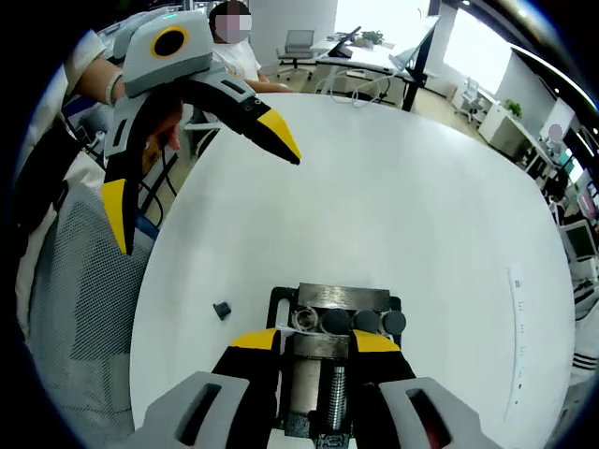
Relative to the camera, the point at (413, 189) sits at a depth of 282 millimeters.
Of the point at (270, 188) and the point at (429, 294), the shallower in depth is the point at (429, 294).
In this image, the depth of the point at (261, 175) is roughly 279 millimeters.
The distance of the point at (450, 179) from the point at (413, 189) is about 121 millimeters.
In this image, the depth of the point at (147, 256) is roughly 216 millimeters.
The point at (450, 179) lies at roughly 308 millimeters from the camera.
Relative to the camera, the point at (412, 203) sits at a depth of 268 millimeters.
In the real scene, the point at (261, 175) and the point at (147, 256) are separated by 213 millimeters, point to point.
